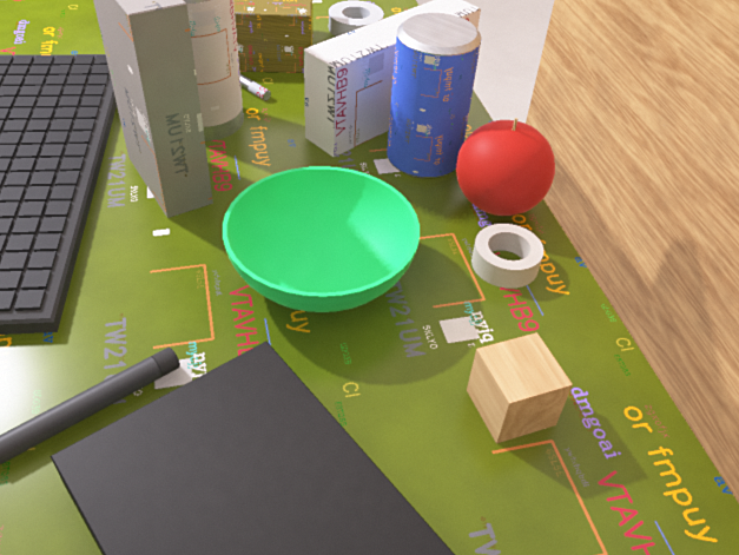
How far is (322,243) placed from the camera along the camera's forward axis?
21.74 inches

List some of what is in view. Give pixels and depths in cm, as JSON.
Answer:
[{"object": "bowl", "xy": [321, 237], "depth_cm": 55.6}, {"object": "can", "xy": [431, 93], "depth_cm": 56.1}, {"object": "box", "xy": [157, 96], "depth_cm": 49.8}]

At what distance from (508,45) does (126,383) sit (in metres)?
2.542

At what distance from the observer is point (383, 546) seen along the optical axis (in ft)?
1.165

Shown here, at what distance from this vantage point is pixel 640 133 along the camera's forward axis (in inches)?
33.34

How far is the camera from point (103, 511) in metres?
0.360

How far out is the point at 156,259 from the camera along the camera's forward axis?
53.6cm

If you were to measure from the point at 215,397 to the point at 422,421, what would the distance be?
128 millimetres

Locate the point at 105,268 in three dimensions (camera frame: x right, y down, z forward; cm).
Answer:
(-19.3, -0.7, 52.7)

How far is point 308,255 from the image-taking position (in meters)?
0.542

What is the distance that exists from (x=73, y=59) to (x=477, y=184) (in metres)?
0.428

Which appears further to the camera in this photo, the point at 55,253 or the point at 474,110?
the point at 474,110

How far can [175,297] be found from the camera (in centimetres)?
51.0

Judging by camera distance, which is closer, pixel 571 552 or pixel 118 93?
pixel 571 552

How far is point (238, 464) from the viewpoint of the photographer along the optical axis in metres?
0.383

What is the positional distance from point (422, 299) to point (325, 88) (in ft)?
0.669

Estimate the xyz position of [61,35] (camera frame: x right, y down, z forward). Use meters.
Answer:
(-0.328, -0.258, 0.770)

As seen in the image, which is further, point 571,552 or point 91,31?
point 91,31
